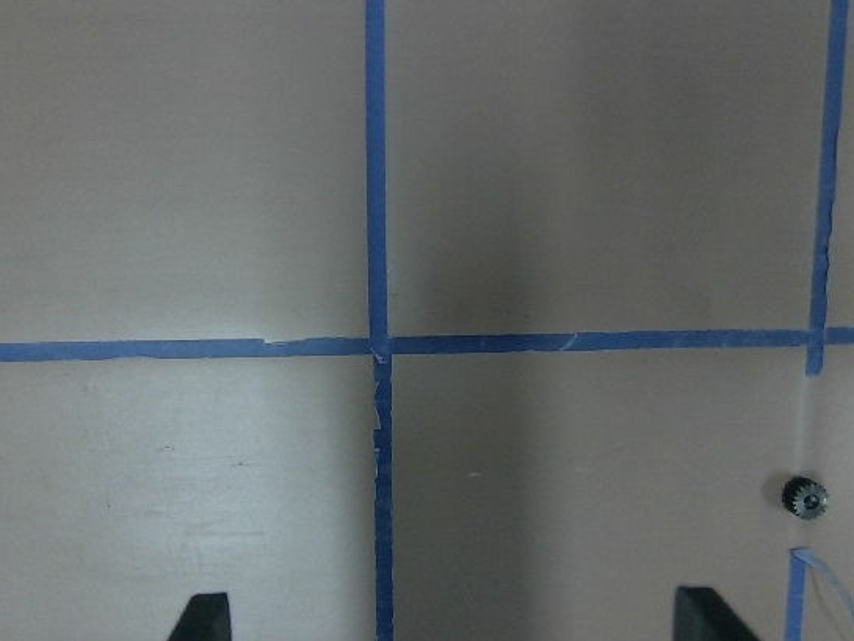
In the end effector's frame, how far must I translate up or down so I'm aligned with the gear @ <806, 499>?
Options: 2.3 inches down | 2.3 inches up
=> 2.3 inches down
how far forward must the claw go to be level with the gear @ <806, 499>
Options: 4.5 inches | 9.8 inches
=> 9.8 inches
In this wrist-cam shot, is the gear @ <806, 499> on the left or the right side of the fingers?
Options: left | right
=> right
